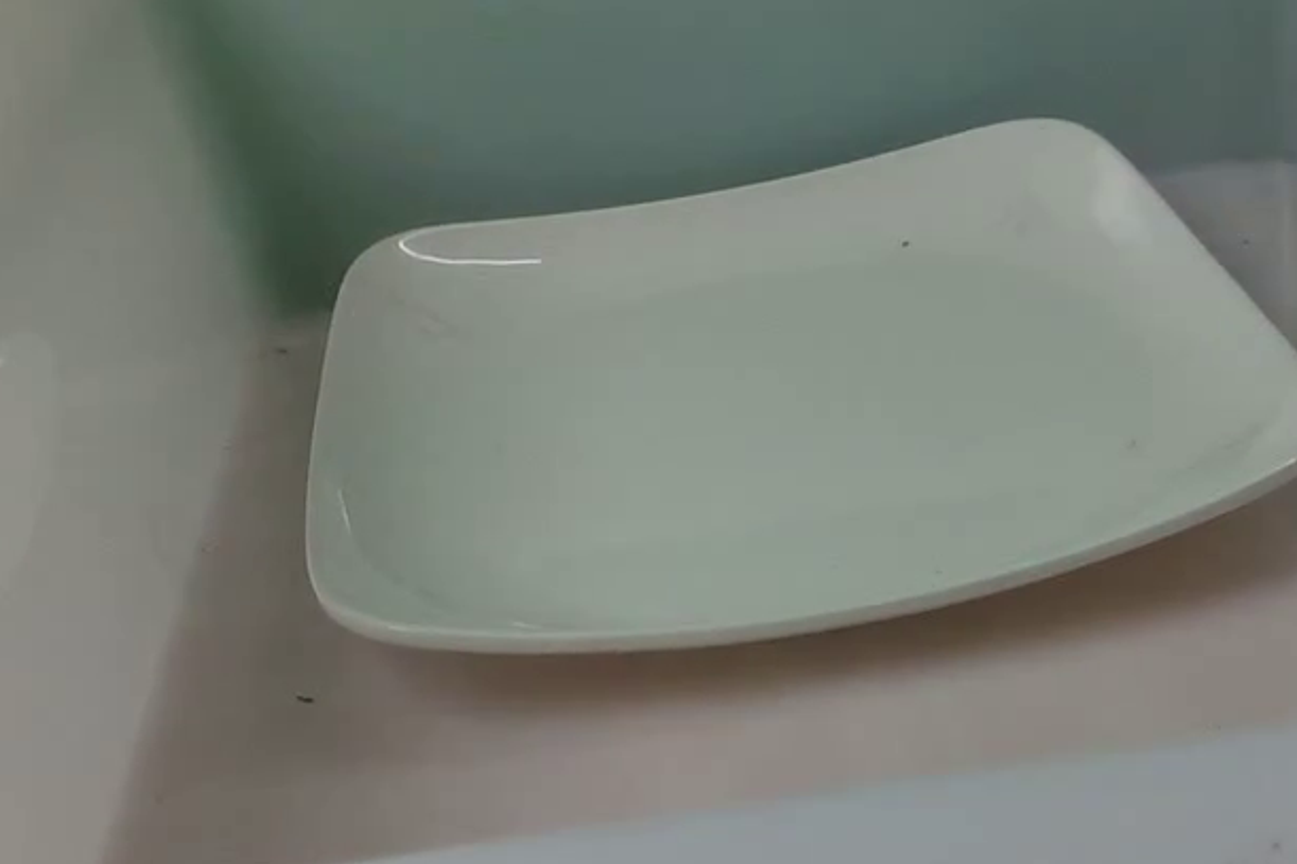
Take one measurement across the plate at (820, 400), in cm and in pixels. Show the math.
Actual span ≈ 23.7 cm
Edges: (309, 486), (1259, 313)
Span in pixels = √((1259 − 309)² + (486 − 313)²) = 966 px
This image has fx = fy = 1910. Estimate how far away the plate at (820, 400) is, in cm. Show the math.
Depth = focal length × actual span ÷ span in pixels = 1910 × 23.7 ÷ 966 = 46.9 cm
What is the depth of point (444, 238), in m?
0.585
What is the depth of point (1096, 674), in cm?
39.7
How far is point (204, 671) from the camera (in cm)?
44.3
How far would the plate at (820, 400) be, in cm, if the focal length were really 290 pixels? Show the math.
Depth = focal length × actual span ÷ span in pixels = 290 × 23.7 ÷ 966 = 7.1 cm
